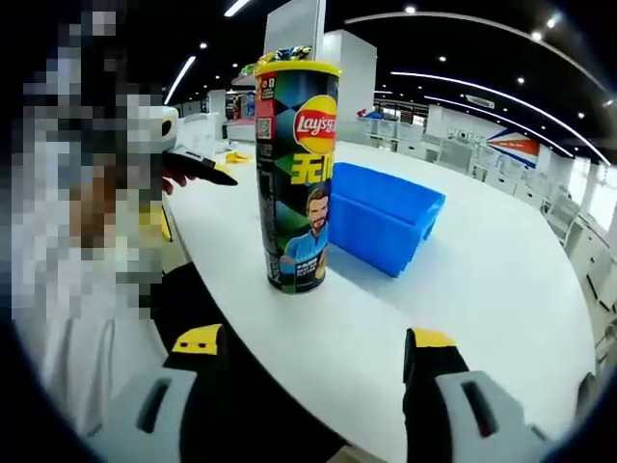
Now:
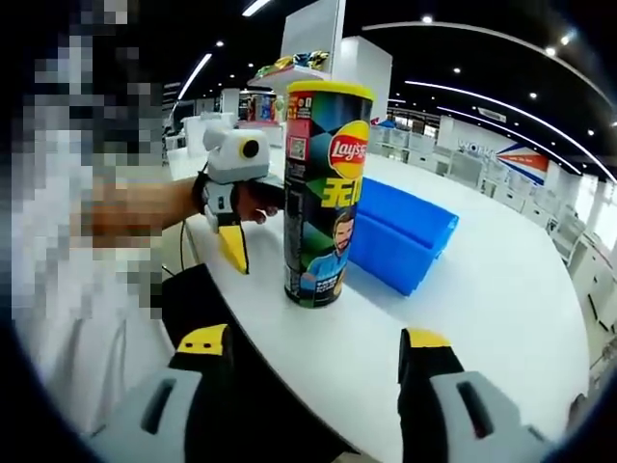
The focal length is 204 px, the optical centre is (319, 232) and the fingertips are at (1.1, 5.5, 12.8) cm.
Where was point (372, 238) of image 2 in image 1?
[353, 220]
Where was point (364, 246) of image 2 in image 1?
[346, 228]
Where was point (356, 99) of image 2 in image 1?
[321, 75]
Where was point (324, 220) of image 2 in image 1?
[296, 198]
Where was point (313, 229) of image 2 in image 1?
[286, 208]
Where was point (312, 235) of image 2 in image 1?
[286, 215]
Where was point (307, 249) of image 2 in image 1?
[281, 230]
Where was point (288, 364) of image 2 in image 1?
[276, 357]
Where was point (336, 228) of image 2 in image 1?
[309, 205]
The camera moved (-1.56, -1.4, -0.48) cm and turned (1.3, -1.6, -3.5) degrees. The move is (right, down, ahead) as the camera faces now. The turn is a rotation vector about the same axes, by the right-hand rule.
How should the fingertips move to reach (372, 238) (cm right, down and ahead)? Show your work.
Same point in image 1: (353, 220)
Lens distortion: small
With the camera's turn undone = (353, 220) rotated by (-1.3, 1.6, 3.5) degrees = (359, 227)
Shift in x = 359 - 372 = -13 px
Pixels from centre = 359 - 319 = 40 px
Depth = (focal length * move right - pixels from centre * move ahead) / shift = (204 * (-1.56) - 40 * (-0.48)) / (-13) = (-318.24 - (-19.2)) / (-13) = -299.04 / (-13) = 23.0 cm
Right of the camera ≈ 6.2 cm
Down from the camera ≈ 0.8 cm
From the fingertips = (right, down, depth) - fingertips = (6.2, 0.8, 23.0) - (1.1, 5.5, 12.8) = (5.1, -4.7, 10.2) cm
Between the fingers? no
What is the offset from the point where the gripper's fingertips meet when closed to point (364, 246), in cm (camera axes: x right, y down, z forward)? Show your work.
Same point in image 1: (346, 228)
Lens distortion: too large to triangulate
Estimated depth ≈ 25.3 cm
Right of the camera ≈ 5.8 cm
Down from the camera ≈ 1.8 cm
From the fingertips = (right, down, depth) - fingertips = (5.8, 1.8, 25.3) - (1.1, 5.5, 12.8) = (4.7, -3.7, 12.5) cm
Between the fingers? no
